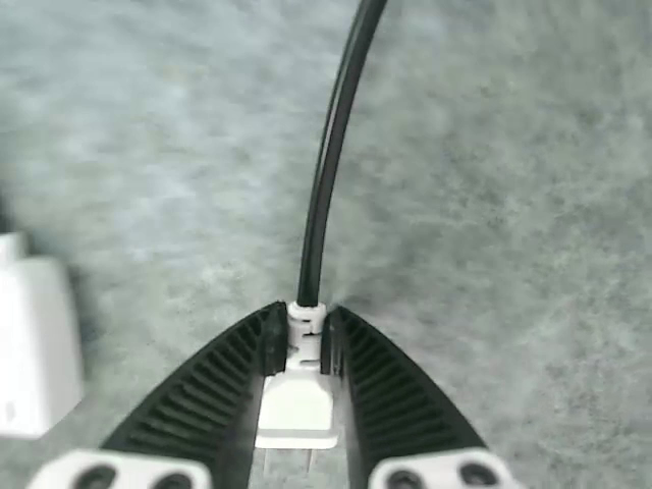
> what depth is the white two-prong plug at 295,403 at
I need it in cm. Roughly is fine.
about 13 cm
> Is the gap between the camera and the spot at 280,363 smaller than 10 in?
yes
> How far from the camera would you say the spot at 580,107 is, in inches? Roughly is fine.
about 5 in
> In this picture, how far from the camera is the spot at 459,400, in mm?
about 155 mm
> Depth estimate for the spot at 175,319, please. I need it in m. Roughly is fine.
about 0.15 m
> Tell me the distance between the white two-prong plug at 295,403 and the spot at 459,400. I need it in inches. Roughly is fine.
about 2 in
